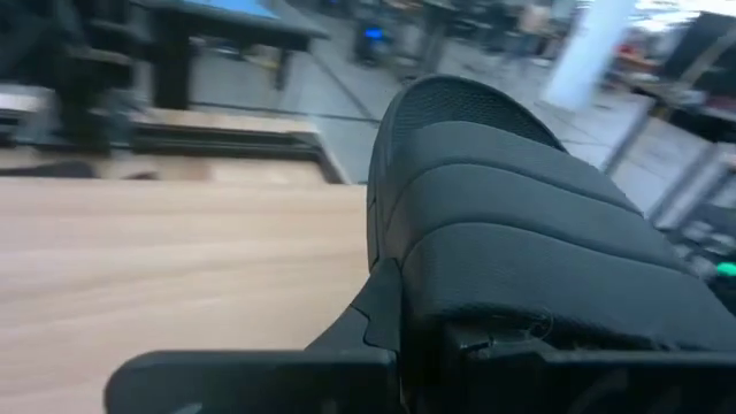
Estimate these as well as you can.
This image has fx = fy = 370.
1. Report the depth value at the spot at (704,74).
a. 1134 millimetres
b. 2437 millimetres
b
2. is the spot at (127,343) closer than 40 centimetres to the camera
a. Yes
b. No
a
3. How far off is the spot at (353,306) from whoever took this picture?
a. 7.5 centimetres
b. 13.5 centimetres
a
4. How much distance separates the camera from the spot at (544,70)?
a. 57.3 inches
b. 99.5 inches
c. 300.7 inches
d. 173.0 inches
d
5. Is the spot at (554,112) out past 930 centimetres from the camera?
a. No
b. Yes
a
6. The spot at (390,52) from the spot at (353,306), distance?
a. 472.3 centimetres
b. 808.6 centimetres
a
